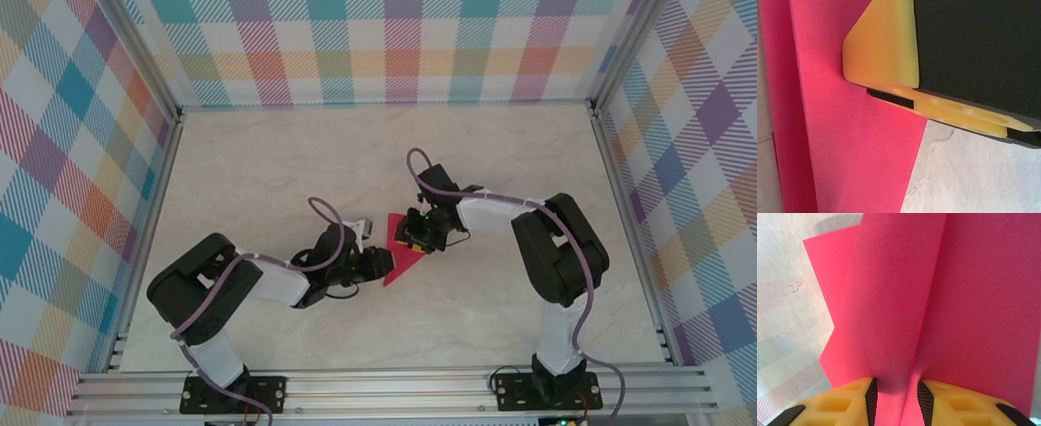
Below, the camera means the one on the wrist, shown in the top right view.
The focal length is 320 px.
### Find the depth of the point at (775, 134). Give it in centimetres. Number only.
9.7

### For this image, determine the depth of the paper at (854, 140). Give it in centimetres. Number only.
12.0

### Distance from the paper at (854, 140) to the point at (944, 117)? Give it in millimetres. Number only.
38

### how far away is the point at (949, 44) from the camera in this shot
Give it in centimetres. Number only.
8.0

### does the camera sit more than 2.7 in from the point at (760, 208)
yes

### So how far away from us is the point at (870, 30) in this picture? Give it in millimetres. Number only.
98

